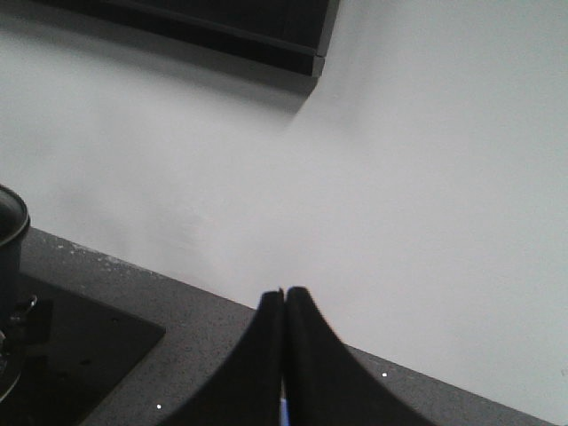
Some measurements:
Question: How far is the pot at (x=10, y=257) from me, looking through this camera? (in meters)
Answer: Roughly 0.322 m from the viewpoint.

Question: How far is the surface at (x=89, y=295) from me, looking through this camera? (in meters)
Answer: Roughly 0.506 m from the viewpoint.

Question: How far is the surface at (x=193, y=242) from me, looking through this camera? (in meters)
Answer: Roughly 0.553 m from the viewpoint.

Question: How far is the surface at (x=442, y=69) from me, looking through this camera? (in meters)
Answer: Roughly 0.432 m from the viewpoint.

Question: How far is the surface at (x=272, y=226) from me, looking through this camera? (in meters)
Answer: Roughly 0.519 m from the viewpoint.

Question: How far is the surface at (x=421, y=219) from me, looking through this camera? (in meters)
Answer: Roughly 0.470 m from the viewpoint.

